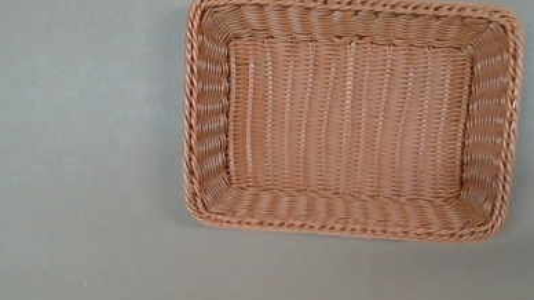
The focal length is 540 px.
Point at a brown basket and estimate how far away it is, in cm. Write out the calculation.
Position in the image: (344, 114)
Endpoints: (186, 104), (515, 126)
Span in the image = sqrt((515 - 186)**2 + (126 - 104)**2) = 330 px
Real span ~ 34.1 cm
Distance from the camera = focal length * real span / span in the image = 540 * 34.1 / 330 = 55.8 cm
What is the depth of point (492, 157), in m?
0.57
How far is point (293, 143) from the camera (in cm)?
61.5
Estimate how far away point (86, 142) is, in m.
0.62
